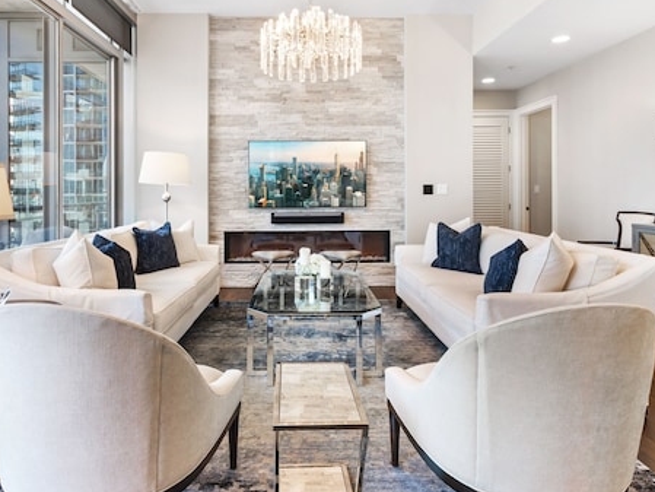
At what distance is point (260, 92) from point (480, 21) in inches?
102

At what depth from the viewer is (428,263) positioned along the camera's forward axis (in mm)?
4202

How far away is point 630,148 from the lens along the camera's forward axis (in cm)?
463

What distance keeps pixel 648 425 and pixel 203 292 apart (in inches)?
119

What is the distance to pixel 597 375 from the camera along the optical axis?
117 cm

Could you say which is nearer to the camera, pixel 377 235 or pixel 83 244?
pixel 83 244

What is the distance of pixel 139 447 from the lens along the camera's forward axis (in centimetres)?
120

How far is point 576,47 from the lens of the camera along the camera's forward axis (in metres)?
4.83

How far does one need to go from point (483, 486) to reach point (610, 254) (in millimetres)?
1812

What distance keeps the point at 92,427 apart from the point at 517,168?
675 cm

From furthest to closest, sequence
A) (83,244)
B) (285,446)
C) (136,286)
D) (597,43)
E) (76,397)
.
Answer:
(597,43), (136,286), (83,244), (285,446), (76,397)

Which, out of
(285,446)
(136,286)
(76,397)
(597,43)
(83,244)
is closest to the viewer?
(76,397)

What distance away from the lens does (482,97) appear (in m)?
6.82

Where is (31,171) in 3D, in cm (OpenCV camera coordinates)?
(-220, -56, 326)

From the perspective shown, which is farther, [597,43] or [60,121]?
[597,43]

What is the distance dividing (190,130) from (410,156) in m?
2.56

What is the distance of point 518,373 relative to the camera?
117cm

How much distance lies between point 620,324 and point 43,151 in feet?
12.6

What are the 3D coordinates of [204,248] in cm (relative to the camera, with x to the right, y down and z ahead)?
(-121, 2, 444)

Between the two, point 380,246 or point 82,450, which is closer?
point 82,450

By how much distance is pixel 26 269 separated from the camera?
95.1 inches

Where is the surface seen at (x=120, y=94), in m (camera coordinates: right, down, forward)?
(-2.32, -1.71, 4.91)

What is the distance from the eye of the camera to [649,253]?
3837mm
